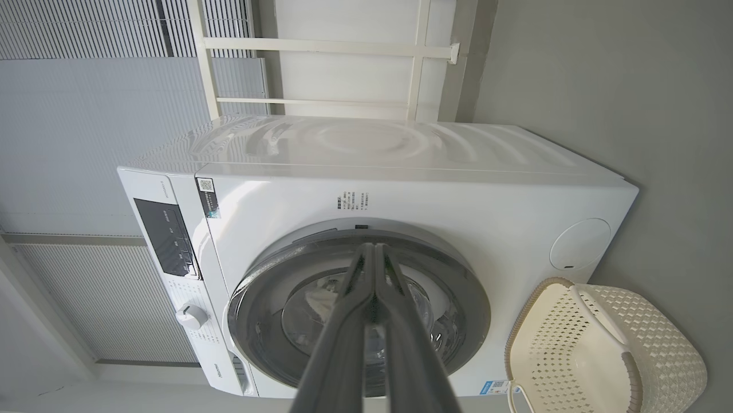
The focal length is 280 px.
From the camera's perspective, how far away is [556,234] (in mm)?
439

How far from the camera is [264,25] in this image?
100.5cm

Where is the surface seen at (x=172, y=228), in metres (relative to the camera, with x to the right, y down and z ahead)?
(-0.310, 0.036, 0.438)

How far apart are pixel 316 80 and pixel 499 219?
36.21 inches

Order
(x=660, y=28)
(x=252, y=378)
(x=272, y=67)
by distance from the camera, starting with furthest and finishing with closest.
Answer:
(x=272, y=67) > (x=252, y=378) > (x=660, y=28)

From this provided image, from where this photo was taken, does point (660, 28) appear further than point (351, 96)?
No

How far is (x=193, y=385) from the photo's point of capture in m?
1.831

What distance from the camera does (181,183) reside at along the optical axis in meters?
0.398

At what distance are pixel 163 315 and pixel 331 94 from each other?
5.546 feet

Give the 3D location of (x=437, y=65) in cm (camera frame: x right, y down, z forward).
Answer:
(26.5, -53.7, 106.4)

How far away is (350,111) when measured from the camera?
44.52 inches

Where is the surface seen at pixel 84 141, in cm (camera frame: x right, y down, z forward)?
(-126.8, -29.0, 119.3)

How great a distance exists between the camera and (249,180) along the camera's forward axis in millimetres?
392

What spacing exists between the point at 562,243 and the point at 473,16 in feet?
2.690

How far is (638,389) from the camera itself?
285 mm

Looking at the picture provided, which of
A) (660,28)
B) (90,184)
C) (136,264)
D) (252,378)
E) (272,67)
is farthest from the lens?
(136,264)

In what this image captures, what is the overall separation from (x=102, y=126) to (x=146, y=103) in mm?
250

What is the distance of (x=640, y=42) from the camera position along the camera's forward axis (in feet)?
1.386

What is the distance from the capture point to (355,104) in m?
1.104

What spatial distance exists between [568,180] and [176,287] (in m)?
0.684

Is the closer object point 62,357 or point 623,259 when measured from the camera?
point 623,259

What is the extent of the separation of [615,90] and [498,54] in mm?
494
